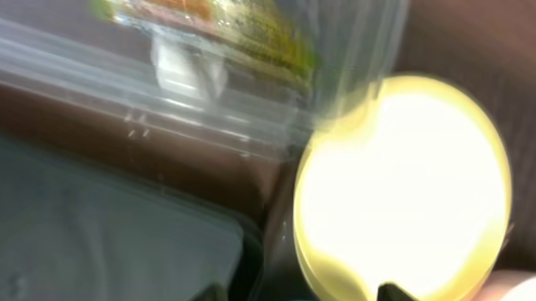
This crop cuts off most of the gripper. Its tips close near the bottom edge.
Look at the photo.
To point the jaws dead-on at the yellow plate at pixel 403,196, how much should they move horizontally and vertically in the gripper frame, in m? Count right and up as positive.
0.085, -0.055
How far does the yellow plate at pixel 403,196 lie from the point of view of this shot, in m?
0.267
